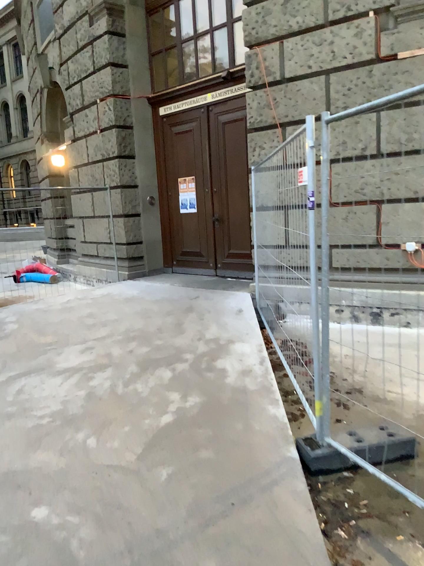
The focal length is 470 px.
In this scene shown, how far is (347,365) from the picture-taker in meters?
3.99

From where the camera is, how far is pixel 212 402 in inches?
132

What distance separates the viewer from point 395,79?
2.10 meters

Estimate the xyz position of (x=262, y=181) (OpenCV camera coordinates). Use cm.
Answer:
(40, -74, 364)

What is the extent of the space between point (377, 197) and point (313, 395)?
1.25 meters

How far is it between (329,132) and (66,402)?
8.54ft

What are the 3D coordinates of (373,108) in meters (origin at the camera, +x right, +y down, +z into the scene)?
(0.74, -0.77, 2.14)

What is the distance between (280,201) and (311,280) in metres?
1.01

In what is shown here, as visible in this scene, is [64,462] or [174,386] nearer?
[64,462]

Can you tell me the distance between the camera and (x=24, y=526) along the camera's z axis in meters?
2.18

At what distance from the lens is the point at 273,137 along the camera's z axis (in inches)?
129

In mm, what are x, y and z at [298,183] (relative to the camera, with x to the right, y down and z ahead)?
(561, -600, 3018)

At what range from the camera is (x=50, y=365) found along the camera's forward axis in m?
4.24

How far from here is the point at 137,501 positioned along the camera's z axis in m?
2.33

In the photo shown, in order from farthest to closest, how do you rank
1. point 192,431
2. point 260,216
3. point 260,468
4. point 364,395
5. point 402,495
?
point 260,216 > point 364,395 > point 192,431 > point 260,468 > point 402,495

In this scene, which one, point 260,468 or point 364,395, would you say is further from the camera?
point 364,395

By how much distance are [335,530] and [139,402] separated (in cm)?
167

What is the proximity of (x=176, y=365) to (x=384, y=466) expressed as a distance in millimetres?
1932

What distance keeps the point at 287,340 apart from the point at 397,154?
1983 mm

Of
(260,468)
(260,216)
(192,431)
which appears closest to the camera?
(260,468)

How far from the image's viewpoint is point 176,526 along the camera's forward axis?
2150mm

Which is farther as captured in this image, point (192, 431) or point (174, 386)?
point (174, 386)

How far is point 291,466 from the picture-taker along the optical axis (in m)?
2.57
